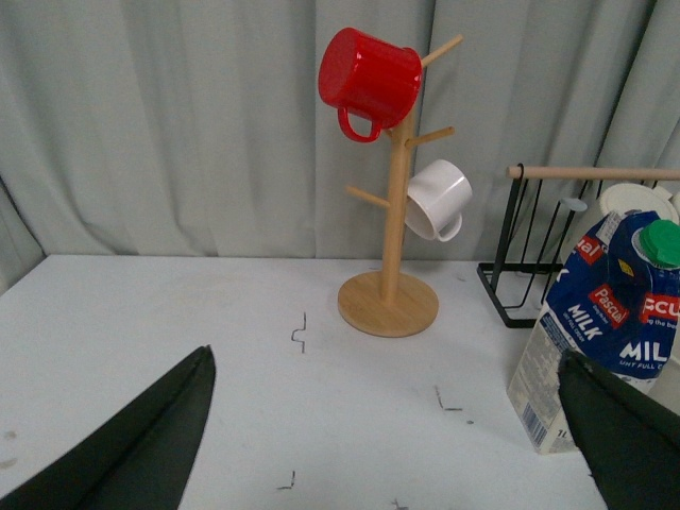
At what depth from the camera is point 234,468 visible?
34.9cm

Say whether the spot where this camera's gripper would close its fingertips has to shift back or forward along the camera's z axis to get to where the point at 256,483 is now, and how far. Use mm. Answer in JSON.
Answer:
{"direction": "forward", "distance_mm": 236}

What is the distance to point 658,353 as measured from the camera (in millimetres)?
275

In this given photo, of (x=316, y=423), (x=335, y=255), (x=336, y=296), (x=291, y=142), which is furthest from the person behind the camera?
(x=335, y=255)

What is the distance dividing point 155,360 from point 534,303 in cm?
46.8

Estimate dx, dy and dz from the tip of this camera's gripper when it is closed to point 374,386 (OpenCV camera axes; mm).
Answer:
(26, 105, 328)

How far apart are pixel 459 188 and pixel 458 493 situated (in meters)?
0.303

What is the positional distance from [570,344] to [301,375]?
25.3 centimetres

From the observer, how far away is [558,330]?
341 millimetres

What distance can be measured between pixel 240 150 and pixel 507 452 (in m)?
0.432

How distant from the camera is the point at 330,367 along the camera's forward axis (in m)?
0.453

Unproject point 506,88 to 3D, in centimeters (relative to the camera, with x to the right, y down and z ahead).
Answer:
(19.1, -19.8, 48.3)

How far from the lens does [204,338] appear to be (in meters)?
0.489

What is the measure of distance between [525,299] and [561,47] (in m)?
0.295

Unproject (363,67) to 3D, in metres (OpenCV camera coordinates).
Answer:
(0.020, -0.159, 0.347)

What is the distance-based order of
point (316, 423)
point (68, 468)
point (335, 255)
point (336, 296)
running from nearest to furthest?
point (68, 468), point (316, 423), point (336, 296), point (335, 255)

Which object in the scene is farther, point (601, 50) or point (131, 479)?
point (601, 50)

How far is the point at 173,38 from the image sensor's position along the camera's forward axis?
453 millimetres

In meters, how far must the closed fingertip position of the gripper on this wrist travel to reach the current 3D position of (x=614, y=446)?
0.051

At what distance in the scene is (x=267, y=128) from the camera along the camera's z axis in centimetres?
50.7

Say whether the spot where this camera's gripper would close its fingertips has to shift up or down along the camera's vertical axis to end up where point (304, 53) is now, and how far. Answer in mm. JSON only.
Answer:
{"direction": "up", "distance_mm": 250}

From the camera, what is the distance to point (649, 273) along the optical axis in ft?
0.899

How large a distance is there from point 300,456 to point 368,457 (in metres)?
0.058

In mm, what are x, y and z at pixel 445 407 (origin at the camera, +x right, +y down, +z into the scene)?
(102, 140, 407)

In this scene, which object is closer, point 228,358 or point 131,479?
point 131,479

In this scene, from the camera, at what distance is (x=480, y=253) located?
0.635m
